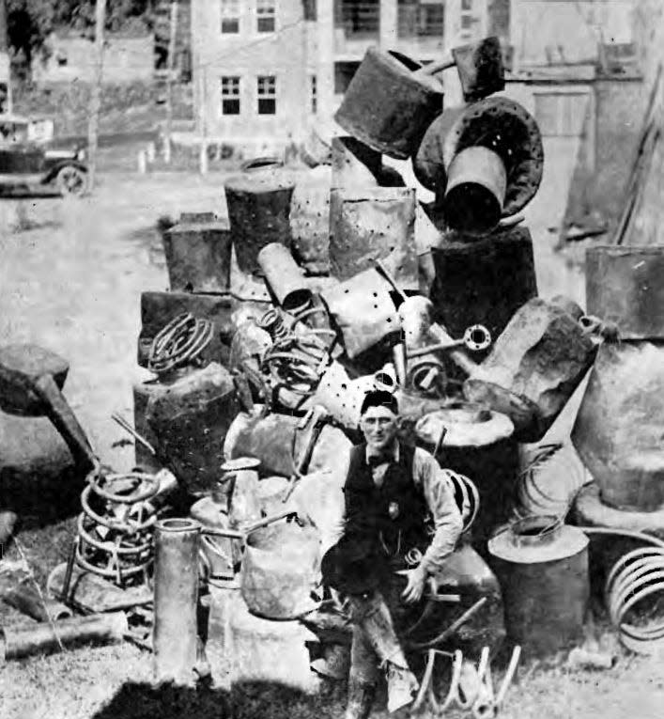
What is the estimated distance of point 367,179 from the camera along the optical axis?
26.2ft

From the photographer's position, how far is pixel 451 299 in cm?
749

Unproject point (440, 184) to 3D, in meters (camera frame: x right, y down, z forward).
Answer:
(0.75, -1.21, 7.67)

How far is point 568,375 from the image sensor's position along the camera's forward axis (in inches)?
267

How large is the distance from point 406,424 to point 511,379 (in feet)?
4.45

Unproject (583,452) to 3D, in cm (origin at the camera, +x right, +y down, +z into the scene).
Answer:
(156, 58, 687)

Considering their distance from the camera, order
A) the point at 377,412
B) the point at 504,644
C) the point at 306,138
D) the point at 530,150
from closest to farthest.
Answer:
1. the point at 377,412
2. the point at 504,644
3. the point at 530,150
4. the point at 306,138

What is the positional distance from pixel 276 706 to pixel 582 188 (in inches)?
277

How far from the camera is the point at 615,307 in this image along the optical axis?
662 cm

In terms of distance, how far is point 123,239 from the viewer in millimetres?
9828

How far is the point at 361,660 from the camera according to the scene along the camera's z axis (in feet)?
17.6

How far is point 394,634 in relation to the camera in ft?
17.5

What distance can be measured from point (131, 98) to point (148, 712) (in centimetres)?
511

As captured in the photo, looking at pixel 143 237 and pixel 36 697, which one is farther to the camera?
pixel 143 237

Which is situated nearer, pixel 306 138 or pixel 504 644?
pixel 504 644

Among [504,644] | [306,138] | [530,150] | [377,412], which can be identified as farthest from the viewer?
[306,138]

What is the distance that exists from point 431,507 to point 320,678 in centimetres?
128

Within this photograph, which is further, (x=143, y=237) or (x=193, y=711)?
(x=143, y=237)

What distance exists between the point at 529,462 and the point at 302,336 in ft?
5.58

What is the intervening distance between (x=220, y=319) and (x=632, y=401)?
11.1ft

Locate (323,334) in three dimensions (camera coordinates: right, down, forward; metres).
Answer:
(-0.06, -0.17, 7.54)

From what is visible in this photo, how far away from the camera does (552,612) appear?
604cm

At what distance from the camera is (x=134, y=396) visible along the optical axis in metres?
8.26
